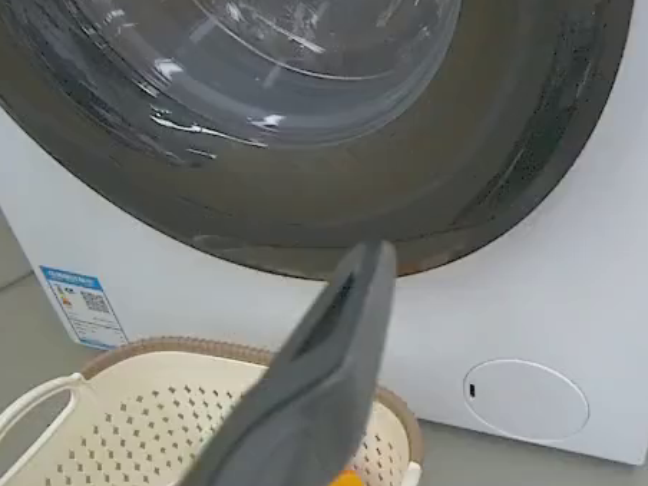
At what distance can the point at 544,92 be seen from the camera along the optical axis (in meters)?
0.367

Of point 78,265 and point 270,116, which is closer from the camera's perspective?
point 270,116

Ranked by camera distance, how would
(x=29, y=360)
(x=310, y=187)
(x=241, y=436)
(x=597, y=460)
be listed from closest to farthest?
(x=241, y=436), (x=310, y=187), (x=597, y=460), (x=29, y=360)

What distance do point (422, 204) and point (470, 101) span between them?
8.4cm

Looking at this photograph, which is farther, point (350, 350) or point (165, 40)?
point (165, 40)

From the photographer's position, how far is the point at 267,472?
0.266 ft

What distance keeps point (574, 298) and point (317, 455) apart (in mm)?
453

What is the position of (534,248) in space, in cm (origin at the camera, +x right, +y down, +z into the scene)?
(14.8, 0.4, 48.9)

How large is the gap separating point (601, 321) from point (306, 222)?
231 mm

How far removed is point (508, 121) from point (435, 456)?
392 mm

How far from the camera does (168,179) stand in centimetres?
57.2

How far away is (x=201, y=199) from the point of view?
1.863 ft

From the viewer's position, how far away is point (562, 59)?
35.0cm

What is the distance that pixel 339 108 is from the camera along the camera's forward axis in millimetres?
520

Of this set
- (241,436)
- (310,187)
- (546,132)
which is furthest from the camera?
(310,187)

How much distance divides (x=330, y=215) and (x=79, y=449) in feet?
0.955

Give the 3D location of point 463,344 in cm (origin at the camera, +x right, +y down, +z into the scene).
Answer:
(11.4, 8.5, 58.3)

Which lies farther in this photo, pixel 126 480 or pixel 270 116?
pixel 126 480

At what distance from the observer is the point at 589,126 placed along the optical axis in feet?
1.193

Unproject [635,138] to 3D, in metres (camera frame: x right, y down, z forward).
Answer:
(0.187, -0.065, 0.400)

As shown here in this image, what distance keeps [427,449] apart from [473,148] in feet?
1.196

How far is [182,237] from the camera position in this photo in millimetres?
589

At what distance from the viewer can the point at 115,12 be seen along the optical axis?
561 millimetres
